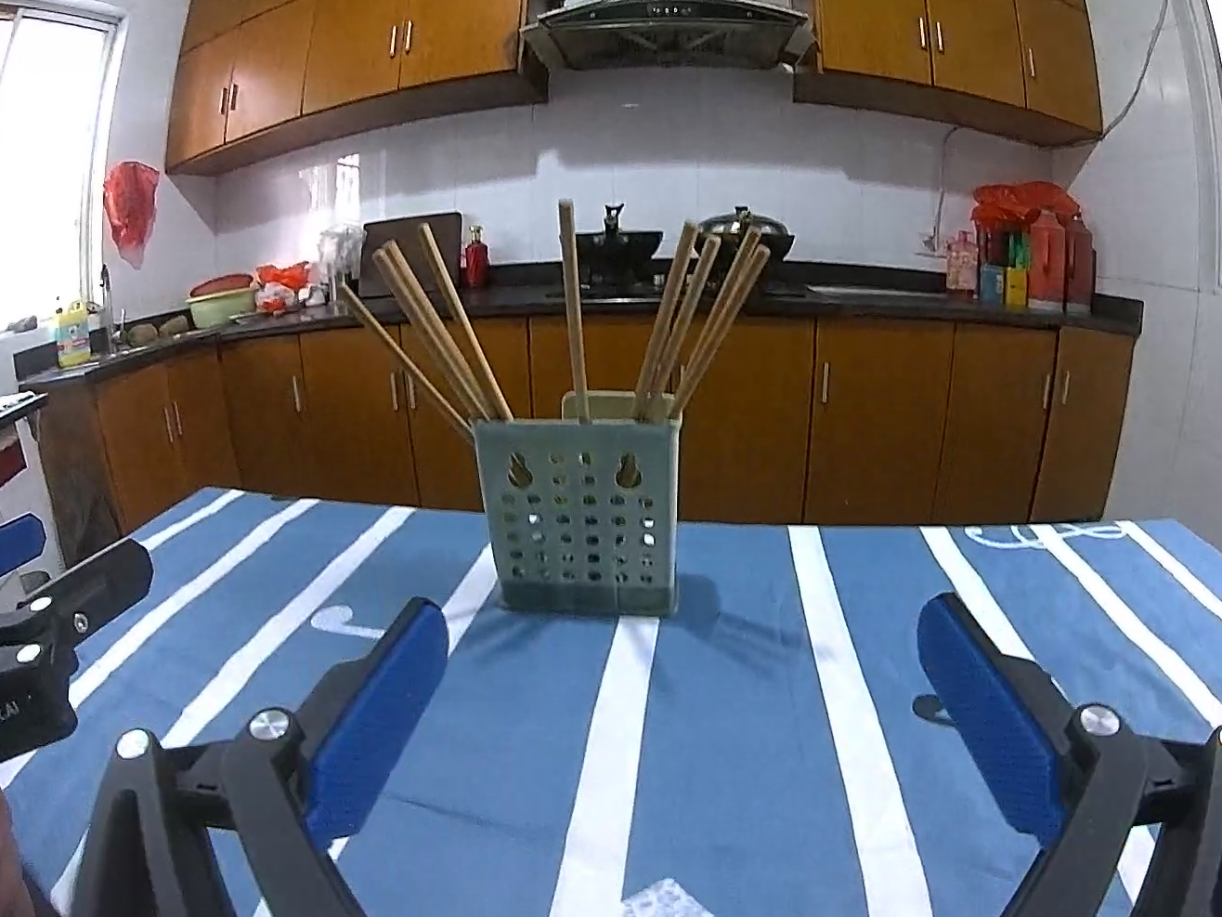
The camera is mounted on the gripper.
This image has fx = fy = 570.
Of the chopstick @ (390,260) and the thin wooden stick @ (503,407), the one farther from the camera is the thin wooden stick.
From the image, the width of the pale green perforated utensil holder @ (581,499) is estimated at 127 mm.
The pale green perforated utensil holder @ (581,499) appears at a camera distance of 354 mm.
